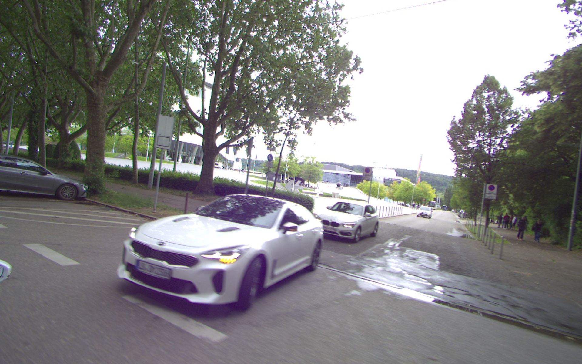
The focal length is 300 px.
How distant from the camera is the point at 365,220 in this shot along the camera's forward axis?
11700 mm

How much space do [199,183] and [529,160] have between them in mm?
24727

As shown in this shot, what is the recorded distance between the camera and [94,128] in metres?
13.9

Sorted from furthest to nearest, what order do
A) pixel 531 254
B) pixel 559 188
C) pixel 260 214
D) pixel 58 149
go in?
pixel 58 149 → pixel 559 188 → pixel 531 254 → pixel 260 214

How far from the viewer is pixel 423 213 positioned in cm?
3928

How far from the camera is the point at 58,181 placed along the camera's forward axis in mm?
11695

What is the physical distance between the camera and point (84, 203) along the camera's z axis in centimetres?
1196

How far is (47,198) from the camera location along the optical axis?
1173 centimetres

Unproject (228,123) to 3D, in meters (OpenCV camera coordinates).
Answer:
(-5.12, -5.16, 24.02)

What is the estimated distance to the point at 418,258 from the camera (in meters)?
9.76

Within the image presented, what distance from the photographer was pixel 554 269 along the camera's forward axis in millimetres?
10600

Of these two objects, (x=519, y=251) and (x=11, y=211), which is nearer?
(x=11, y=211)

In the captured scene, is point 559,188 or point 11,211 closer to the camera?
point 11,211

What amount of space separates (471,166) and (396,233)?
1312 cm

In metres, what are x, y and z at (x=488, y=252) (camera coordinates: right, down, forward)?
(8.64, 2.65, 13.20)

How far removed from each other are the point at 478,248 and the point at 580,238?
31.3 ft

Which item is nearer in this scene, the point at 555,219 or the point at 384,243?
the point at 384,243

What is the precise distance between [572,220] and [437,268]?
738 inches

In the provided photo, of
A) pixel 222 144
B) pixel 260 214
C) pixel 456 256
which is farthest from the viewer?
pixel 222 144

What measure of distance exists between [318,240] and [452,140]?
22.1 meters

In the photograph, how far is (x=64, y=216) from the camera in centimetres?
848

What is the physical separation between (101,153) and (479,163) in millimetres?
24349

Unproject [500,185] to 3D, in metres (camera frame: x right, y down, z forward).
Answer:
(14.93, -0.34, 21.50)
